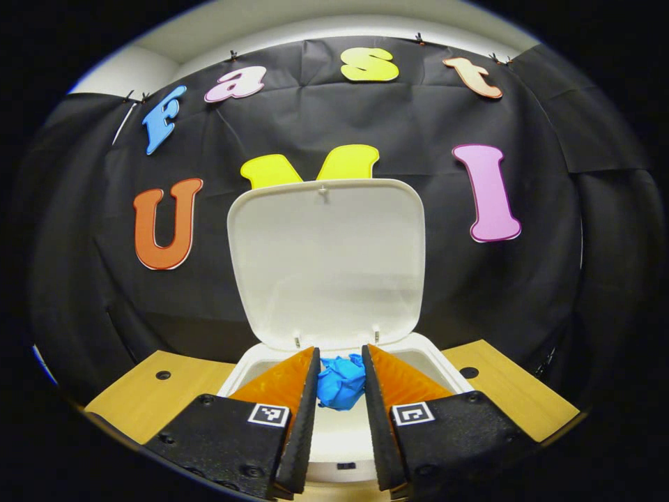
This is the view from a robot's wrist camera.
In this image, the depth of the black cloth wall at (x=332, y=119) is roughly 49.3 centimeters.
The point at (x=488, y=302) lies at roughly 50.4 centimeters from the camera.
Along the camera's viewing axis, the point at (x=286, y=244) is 19.9 centimeters out.
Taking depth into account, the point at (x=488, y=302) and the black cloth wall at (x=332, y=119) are 70.9 centimeters apart.
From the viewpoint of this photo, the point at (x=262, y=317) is 20.9 centimeters away.
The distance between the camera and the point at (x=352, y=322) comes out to 21.3 centimeters.
